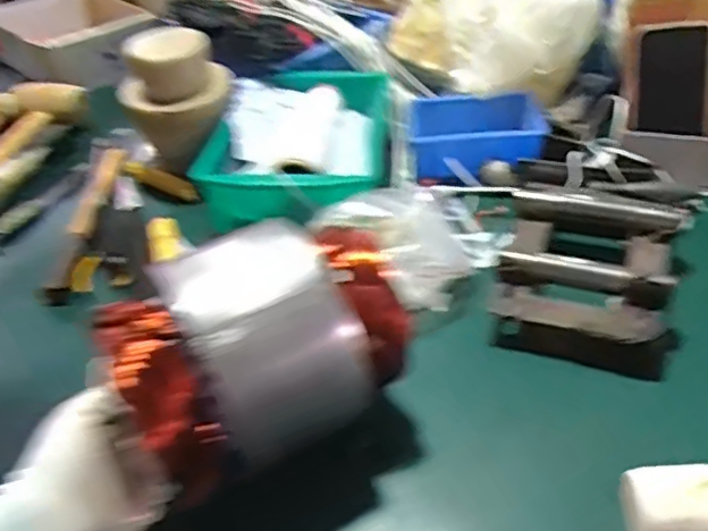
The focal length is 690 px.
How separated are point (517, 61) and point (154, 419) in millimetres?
545

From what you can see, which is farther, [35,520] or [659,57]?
[659,57]

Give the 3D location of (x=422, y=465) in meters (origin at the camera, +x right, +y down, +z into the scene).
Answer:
(0.048, 0.139, 0.477)

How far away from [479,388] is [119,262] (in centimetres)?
34.7

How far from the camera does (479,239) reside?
673 millimetres

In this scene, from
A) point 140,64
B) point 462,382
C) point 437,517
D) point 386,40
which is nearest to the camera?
point 437,517

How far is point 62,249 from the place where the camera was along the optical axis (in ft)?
2.224

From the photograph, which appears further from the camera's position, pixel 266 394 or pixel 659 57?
pixel 659 57

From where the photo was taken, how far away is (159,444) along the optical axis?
404mm

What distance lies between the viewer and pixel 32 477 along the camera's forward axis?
0.392 meters

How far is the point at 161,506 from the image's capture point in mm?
436

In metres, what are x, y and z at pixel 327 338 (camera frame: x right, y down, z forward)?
(-0.017, 0.047, 0.441)

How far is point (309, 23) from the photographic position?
0.827 meters

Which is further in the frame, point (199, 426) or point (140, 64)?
point (140, 64)

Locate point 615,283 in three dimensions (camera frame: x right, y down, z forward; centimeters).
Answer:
(21.0, 1.4, 55.2)

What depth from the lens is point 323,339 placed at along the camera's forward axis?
44.0cm

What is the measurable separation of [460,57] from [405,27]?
10.6cm

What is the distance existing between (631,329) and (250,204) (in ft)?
1.165

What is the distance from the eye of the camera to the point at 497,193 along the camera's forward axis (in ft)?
2.360

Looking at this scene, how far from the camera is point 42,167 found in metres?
0.787

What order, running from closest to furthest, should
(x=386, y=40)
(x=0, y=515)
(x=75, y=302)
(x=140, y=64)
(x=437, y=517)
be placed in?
(x=0, y=515) → (x=437, y=517) → (x=75, y=302) → (x=140, y=64) → (x=386, y=40)

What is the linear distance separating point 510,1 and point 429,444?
1.683ft

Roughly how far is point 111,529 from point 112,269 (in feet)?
0.944
